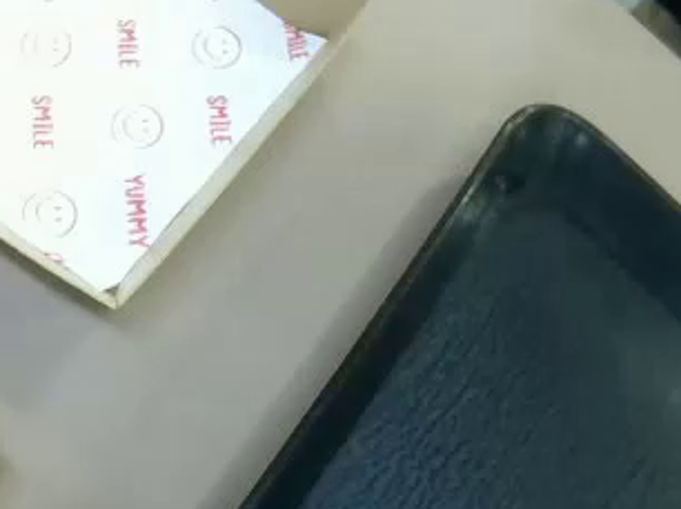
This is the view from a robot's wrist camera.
Given the point at x=517, y=94 and the black tray at pixel x=561, y=467, return the one farther from the camera. Use a full sentence.
Of the two, the point at x=517, y=94 and the black tray at pixel x=561, y=467, the farther is the point at x=517, y=94.
Work out how far the point at x=517, y=94 is from the point at x=330, y=94. Use a full sentence.
The segment joining the point at x=517, y=94 and the point at x=330, y=94 has a length of 3.2 inches.
Compute the depth of the point at x=41, y=25 in camera coordinates. Use a full sentence.
The range from the camera to the point at x=41, y=25 is 10.7 inches.
Can you tell if the point at x=65, y=230 is more than 20 inches away from the camera? Return a boolean.
False
Determine whether the point at x=85, y=130 is located at a distance greater than 4 inches from the camera. Return a boolean.
True
I need to know: is the point at x=330, y=94 over 9 inches from the camera? Return a boolean.
True
